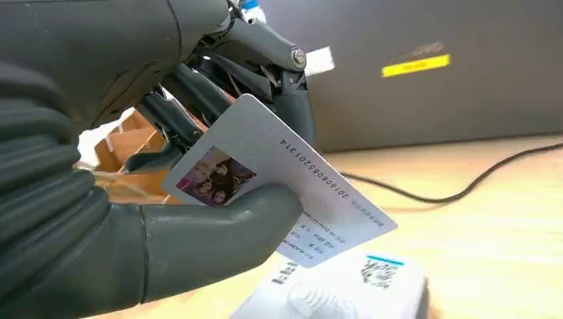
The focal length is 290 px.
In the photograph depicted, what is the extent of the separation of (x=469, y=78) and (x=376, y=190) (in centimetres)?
17.8

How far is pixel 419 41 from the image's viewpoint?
0.342 m

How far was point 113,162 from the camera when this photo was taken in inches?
16.34

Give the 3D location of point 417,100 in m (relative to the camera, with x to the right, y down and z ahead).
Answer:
(0.170, -0.085, 0.375)

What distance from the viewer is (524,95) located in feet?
1.081

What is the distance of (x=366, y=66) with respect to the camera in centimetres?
37.9

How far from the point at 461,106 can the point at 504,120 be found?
2.11 inches

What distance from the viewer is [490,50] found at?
32.1cm

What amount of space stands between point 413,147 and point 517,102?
12.6 cm

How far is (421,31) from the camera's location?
0.337 metres

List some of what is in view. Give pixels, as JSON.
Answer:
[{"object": "white ID card", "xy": [279, 180]}, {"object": "sensor", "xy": [346, 292]}]

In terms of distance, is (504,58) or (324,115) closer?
(504,58)

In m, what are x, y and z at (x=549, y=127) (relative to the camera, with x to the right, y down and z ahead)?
(0.310, -0.044, 0.336)

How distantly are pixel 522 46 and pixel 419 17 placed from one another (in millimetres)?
112

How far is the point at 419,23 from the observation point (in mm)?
334

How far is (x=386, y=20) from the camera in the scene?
1.133 feet
